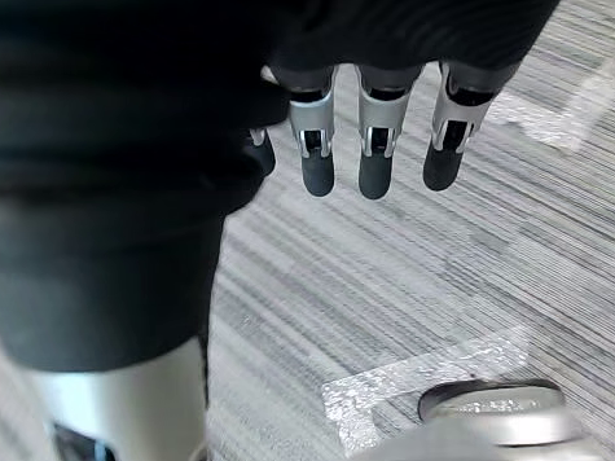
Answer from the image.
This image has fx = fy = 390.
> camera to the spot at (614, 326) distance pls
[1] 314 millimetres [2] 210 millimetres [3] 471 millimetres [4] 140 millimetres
[3]
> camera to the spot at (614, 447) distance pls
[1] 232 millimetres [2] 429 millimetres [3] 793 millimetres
[2]
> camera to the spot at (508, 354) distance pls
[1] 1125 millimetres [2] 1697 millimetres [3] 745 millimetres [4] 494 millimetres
[4]
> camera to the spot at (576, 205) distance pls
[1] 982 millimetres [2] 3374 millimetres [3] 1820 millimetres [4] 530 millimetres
[4]
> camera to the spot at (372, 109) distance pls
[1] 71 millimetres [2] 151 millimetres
[2]
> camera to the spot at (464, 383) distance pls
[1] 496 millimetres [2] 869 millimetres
[1]
